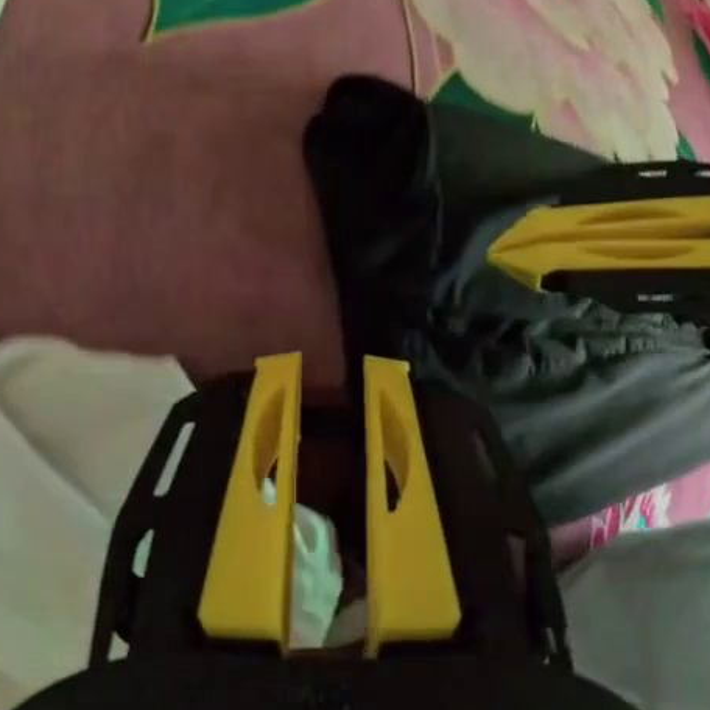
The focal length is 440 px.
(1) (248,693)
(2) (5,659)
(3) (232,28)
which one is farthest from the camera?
(3) (232,28)

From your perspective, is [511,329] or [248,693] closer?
[248,693]

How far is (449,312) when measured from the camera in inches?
10.94

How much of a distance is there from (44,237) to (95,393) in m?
0.097

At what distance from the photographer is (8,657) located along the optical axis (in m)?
0.136

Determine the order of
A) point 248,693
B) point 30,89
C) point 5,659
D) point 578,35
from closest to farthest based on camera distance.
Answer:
point 248,693 → point 5,659 → point 30,89 → point 578,35

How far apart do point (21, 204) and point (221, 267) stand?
0.408 feet

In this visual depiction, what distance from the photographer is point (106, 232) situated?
21.3cm

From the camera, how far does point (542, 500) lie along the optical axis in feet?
1.006

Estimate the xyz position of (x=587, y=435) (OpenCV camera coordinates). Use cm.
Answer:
(19.2, 6.4, 33.1)

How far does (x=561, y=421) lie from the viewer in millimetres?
320

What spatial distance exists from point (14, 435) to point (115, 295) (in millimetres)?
92

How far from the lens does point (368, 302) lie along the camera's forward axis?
0.833 ft

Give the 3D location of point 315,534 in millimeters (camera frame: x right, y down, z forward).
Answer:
(-21, 95, 220)

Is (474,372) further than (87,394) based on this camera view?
Yes

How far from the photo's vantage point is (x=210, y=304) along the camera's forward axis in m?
0.234

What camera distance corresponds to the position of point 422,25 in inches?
12.44

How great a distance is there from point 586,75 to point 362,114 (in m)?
0.342

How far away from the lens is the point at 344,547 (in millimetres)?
254

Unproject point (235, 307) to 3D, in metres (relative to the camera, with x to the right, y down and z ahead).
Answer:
(-0.066, -0.027, 0.239)

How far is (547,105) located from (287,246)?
31.0cm

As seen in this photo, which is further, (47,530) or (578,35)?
(578,35)

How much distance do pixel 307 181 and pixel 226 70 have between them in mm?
96
